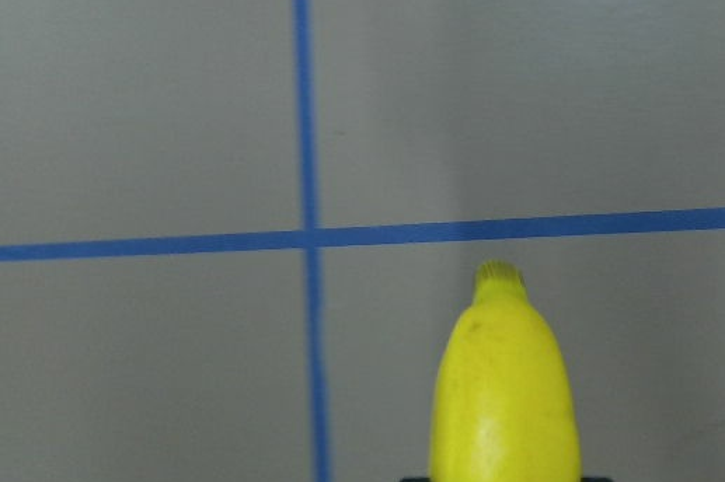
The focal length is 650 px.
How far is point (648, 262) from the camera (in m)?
0.32
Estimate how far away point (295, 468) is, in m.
0.35
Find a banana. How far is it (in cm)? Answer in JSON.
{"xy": [502, 429], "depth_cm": 15.0}
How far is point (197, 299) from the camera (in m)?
0.37
